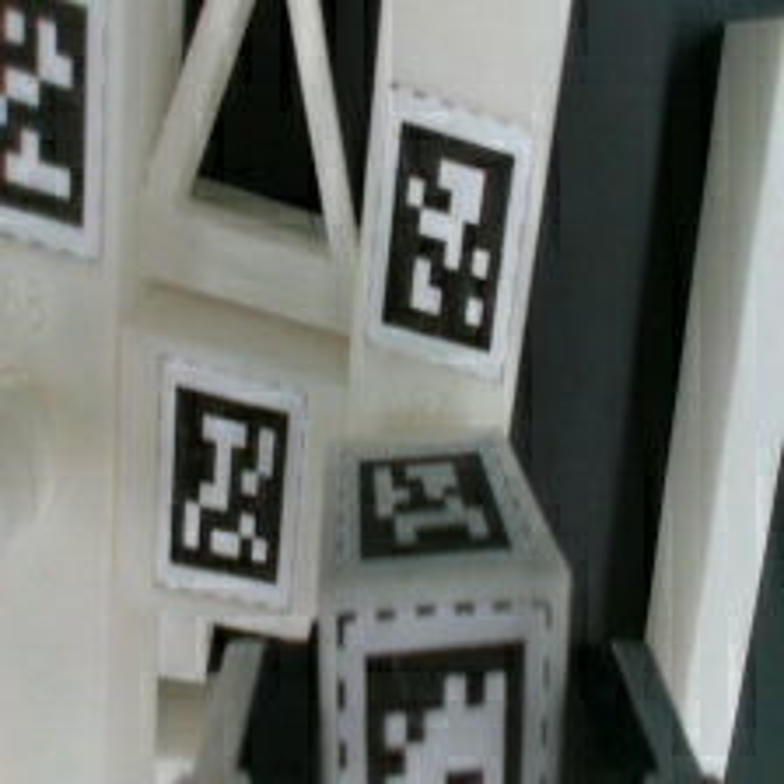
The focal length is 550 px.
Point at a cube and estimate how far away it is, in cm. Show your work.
Pixel: (446, 614)
Edges: (323, 609), (565, 609)
Apparent span = 565 - 323 = 242 px
Physical span ≈ 2.9 cm
Distance from the camera = focal length · physical span / apparent span = 550 · 2.9 / 242 = 6.6 cm
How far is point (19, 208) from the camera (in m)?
0.093
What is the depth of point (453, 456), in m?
0.086
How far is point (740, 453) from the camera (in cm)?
18.3
